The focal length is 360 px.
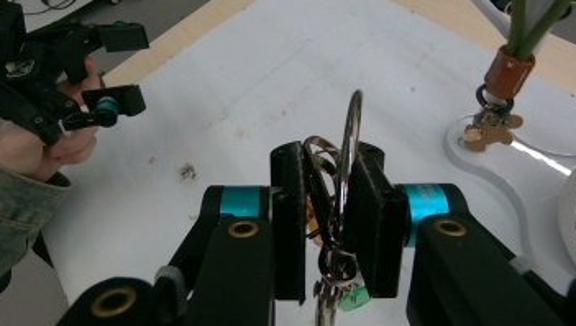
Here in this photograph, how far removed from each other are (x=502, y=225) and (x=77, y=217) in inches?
16.96

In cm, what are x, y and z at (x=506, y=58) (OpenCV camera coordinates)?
(13.6, -6.5, 22.0)

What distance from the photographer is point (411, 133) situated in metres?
0.36

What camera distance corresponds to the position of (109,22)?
1683 millimetres

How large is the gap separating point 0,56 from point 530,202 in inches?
16.75

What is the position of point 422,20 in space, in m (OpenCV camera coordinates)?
(0.164, -0.174, 0.432)

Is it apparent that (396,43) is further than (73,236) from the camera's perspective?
Yes

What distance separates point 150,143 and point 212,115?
0.271 feet

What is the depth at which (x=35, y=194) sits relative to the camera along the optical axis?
0.31 m

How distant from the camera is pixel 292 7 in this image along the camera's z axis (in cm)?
49.4

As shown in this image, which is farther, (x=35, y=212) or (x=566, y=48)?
(x=566, y=48)

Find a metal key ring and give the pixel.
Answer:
(350, 138)

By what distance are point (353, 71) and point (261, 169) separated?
159 millimetres

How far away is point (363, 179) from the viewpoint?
0.09 m

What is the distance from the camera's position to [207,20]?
0.55 metres

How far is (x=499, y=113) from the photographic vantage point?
10.38 inches

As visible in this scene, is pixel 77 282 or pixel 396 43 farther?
pixel 396 43

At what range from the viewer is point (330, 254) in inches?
3.88
